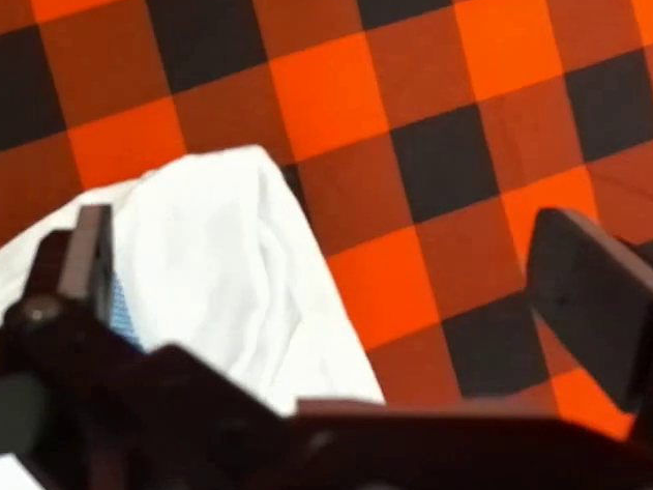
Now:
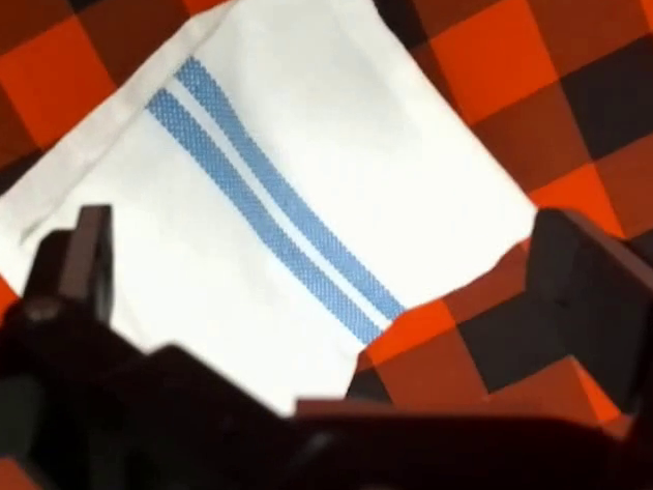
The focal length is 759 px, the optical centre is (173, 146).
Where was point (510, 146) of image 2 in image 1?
[391, 385]
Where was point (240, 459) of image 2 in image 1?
on the gripper
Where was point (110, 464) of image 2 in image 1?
on the gripper
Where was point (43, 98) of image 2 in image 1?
out of view
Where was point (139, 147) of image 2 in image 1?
hidden
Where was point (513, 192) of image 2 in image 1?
hidden
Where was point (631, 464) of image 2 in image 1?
on the gripper
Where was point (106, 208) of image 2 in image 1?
on the gripper
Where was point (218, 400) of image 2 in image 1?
on the gripper
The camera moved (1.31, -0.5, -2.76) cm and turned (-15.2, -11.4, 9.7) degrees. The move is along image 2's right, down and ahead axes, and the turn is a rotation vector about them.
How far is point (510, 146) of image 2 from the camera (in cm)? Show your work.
In image 1: (391, 385)
Lens distortion: small
Corrected for the turn = (391, 385) rotated by (15.2, 11.4, -9.7) degrees = (576, 133)
Parallax in x = 576 - 510 = 66 px
Pixels from centre = 576 - 173 = 403 px
Depth = (focal length × move right - pixels from centre × move ahead) / parallax = (759 × 1.31 - 403 × (-2.76)) / 66 = (994.29 - (-1112.28)) / 66 = 2106.57 / 66 = 31.9 cm
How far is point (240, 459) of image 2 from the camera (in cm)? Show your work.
In image 1: it moves with the camera, so can't triangulate
Depth ≈ 8.1 cm
